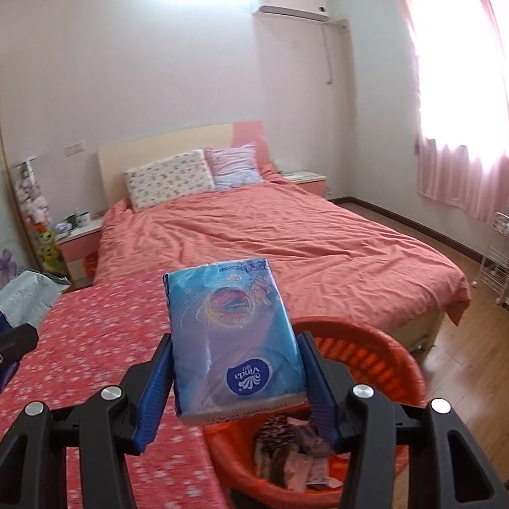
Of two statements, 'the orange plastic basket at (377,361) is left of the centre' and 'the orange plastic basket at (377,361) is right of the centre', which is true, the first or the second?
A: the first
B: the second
B: the second
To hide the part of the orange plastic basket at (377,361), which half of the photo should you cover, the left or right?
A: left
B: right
B: right
